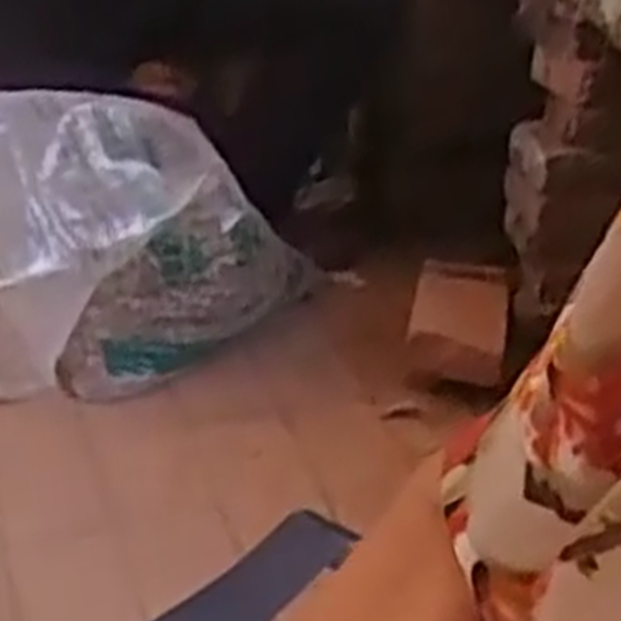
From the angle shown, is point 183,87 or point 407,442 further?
point 183,87

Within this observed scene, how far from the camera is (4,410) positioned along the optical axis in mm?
1474

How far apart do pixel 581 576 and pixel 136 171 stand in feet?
4.077

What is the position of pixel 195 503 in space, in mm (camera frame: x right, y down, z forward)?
(-127, 212, 1437)

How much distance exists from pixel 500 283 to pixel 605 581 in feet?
4.643

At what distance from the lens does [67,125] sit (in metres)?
1.408

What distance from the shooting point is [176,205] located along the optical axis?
1472 millimetres

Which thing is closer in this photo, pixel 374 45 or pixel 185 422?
pixel 185 422

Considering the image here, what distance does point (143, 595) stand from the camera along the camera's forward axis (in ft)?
4.393

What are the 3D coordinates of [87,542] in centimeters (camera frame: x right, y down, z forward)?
(-23.5, 24.4, 137.7)

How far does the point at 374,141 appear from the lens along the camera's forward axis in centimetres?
186.1

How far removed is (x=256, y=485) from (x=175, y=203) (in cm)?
32.7

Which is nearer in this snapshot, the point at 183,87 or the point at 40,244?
the point at 40,244

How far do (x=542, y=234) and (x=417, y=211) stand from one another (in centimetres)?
37.5

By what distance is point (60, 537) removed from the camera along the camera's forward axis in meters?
1.374

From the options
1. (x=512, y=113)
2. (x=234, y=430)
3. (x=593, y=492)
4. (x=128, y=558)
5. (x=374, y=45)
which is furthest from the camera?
(x=512, y=113)

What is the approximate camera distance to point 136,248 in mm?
1438

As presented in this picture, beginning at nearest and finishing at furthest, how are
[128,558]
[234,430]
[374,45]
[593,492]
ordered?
[593,492] → [128,558] → [234,430] → [374,45]

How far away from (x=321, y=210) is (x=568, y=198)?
0.382 meters

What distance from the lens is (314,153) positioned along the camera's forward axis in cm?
179.8

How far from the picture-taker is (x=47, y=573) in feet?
4.404

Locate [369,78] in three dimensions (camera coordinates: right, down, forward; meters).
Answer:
(0.078, -0.306, 1.769)

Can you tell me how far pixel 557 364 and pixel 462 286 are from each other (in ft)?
4.365
